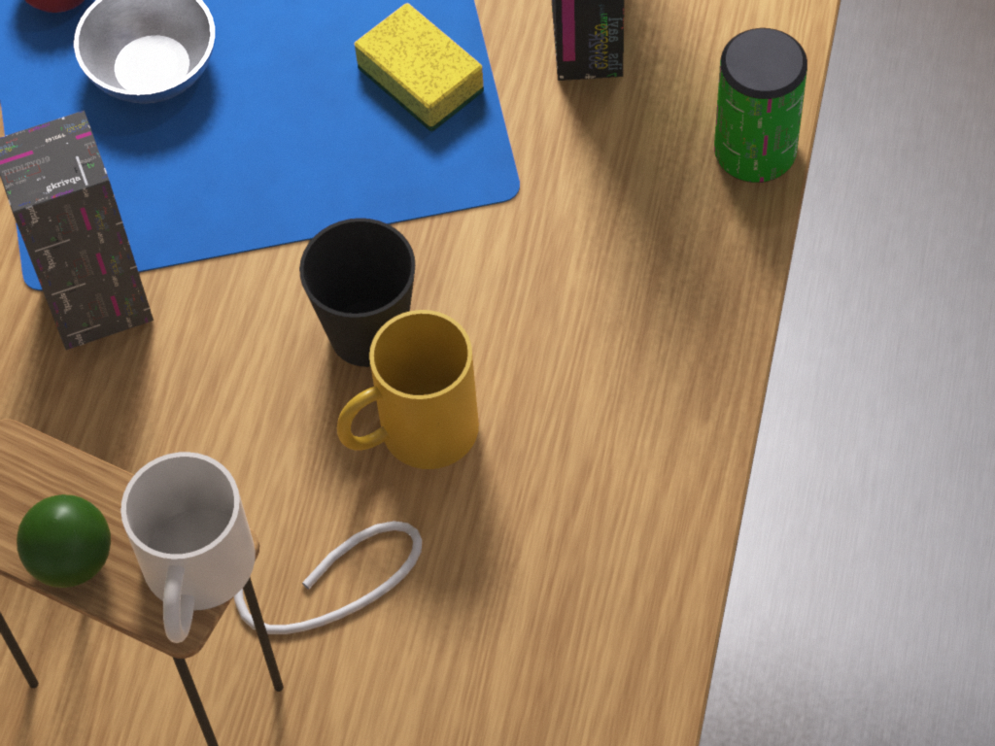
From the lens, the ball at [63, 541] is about 1.45 metres away.
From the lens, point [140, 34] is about 2.01 metres away.
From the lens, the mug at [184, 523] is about 1.51 metres away.
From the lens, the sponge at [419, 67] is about 1.95 metres away.
